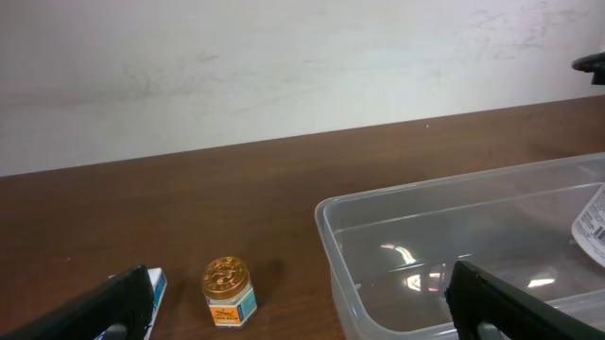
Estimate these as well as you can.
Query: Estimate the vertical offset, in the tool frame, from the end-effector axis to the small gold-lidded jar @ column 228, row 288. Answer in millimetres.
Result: Go 124 mm down.
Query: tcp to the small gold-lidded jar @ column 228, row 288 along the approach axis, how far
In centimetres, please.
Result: Approximately 11.1 cm.
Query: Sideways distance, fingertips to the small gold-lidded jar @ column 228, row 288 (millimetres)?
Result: Maybe 61 mm to the left.
